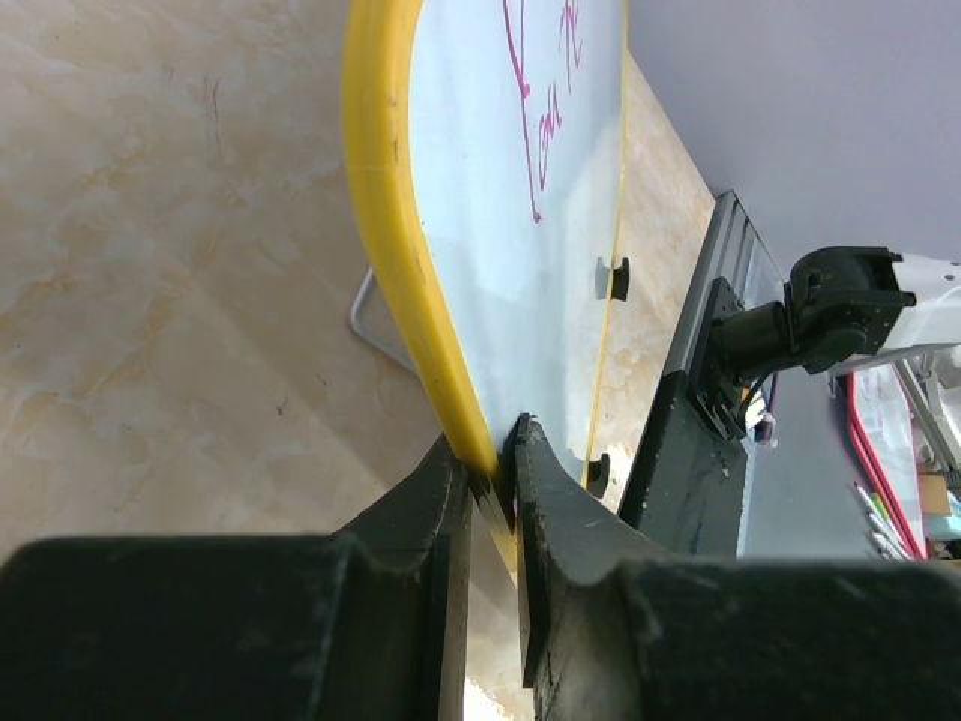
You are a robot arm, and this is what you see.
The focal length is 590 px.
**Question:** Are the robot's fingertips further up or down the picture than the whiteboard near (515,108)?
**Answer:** down

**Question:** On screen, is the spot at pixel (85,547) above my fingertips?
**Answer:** no

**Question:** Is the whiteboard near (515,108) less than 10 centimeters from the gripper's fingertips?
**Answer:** yes

